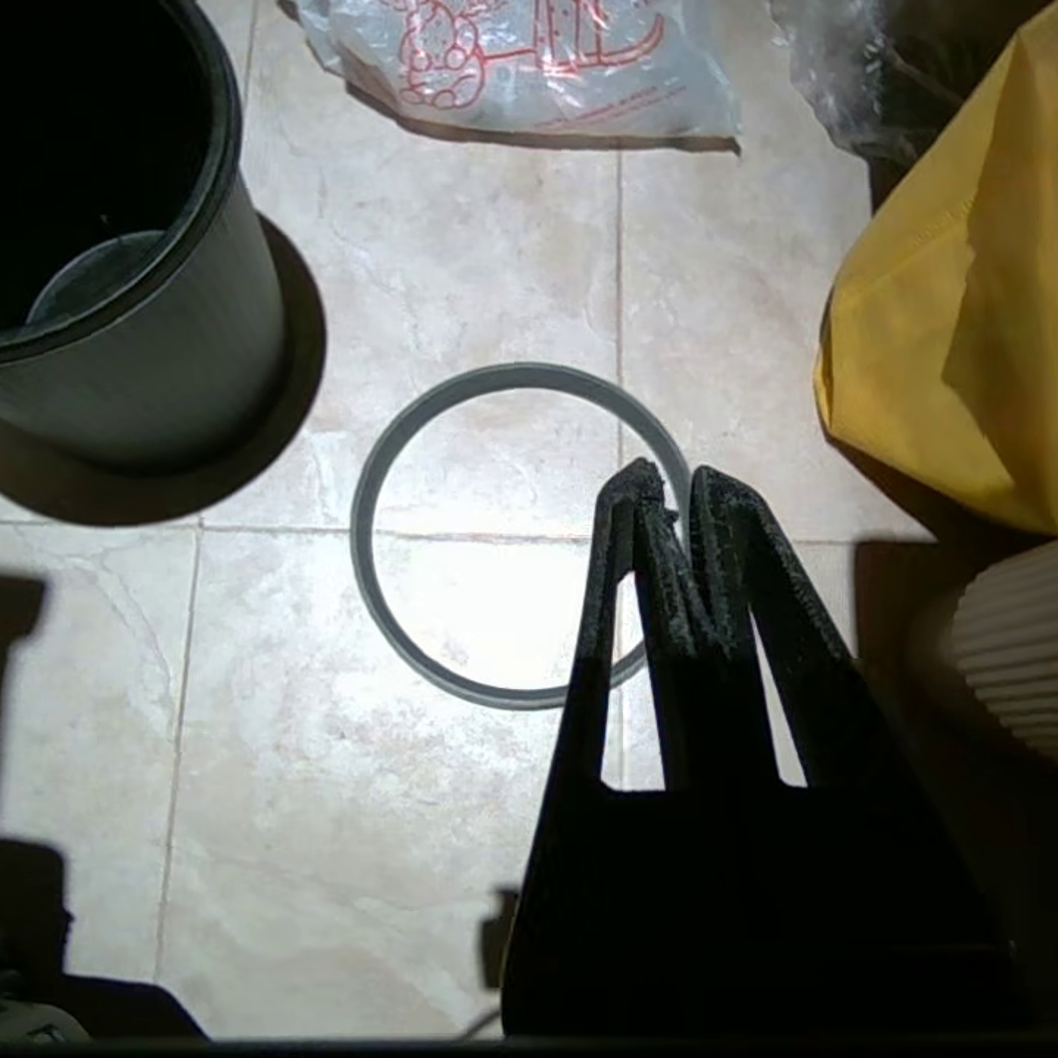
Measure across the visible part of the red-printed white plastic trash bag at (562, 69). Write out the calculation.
Actual size: about 31.1 cm
Endpoints: (329, 69), (722, 69)
Size in the image = 722 - 329 = 393 px
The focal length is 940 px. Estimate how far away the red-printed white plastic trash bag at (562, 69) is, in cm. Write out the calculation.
Distance from the camera = focal length * actual size / size in the image = 940 * 31.1 / 393 = 74.4 cm
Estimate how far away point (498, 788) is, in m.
0.655
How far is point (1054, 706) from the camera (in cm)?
54.2
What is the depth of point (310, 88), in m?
0.754
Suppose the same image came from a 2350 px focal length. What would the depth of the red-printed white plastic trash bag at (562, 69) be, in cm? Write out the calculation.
Distance from the camera = focal length * actual size / size in the image = 2350 * 31.1 / 393 = 186.0 cm
